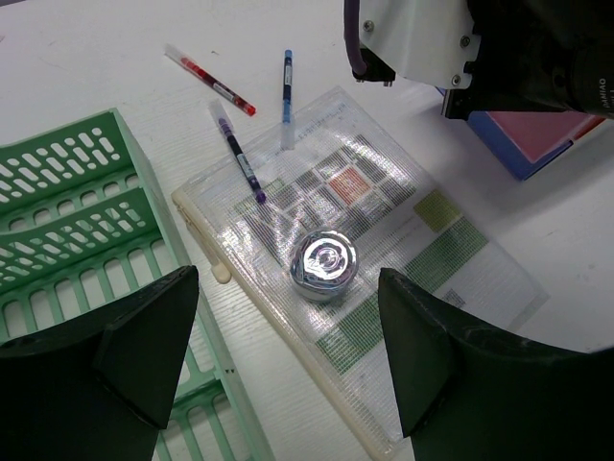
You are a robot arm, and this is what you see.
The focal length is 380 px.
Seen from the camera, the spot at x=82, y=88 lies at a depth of 43.4 centimetres.
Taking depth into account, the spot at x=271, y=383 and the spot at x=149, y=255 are 16.8 centimetres apart.
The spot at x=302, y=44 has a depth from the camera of 47.8 centimetres.
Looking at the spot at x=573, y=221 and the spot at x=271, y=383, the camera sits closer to the spot at x=271, y=383.
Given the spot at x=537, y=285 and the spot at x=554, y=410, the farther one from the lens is the spot at x=537, y=285.
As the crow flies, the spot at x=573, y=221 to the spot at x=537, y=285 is 9.4 centimetres.
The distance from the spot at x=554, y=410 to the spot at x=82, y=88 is 51.6 centimetres.
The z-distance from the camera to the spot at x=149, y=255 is 36.7 centimetres.
